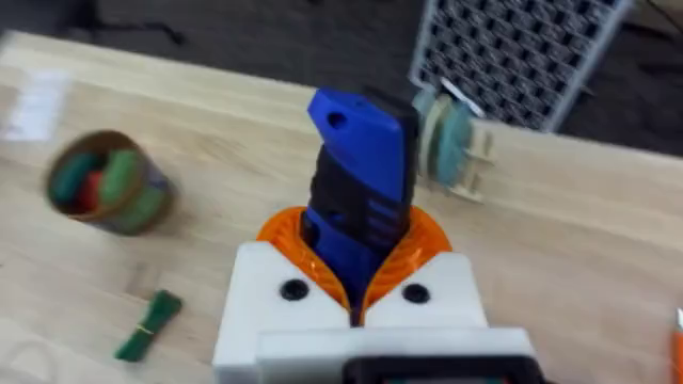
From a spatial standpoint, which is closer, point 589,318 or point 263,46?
point 589,318

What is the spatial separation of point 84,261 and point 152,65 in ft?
1.27

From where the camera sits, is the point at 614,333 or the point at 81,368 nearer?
the point at 614,333

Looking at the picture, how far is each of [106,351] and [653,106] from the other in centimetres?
195.6

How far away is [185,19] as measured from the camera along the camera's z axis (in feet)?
6.86

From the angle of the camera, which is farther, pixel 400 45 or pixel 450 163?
pixel 400 45

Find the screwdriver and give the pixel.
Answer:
(358, 160)

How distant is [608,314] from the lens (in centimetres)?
48.2

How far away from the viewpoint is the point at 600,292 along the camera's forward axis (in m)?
0.49

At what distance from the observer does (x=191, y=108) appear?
70.1 centimetres

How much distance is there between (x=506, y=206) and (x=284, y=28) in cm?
174.7

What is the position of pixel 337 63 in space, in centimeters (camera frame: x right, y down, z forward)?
(-3.9, -58.7, 186.0)

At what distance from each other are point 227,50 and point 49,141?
139.1 cm

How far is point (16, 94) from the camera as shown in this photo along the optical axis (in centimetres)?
77.8

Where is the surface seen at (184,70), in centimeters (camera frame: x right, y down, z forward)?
(-30.8, -22.0, 74.2)

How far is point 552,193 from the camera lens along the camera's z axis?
1.833 feet

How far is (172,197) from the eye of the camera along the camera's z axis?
62.5cm

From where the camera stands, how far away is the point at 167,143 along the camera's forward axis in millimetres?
673
